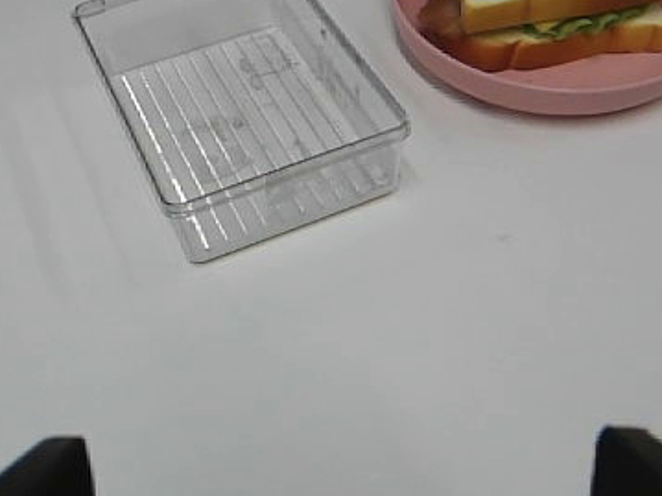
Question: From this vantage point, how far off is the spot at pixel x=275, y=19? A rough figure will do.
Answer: 59 cm

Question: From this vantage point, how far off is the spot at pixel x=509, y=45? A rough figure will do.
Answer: 54 cm

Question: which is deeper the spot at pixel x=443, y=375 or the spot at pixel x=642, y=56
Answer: the spot at pixel x=642, y=56

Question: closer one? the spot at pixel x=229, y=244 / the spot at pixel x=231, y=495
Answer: the spot at pixel x=231, y=495

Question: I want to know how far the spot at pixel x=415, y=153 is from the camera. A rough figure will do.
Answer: 52 cm

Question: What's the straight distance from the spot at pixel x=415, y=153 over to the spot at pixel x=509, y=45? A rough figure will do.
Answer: 9 cm

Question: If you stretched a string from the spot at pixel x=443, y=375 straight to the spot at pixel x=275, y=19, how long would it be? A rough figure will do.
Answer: 29 cm

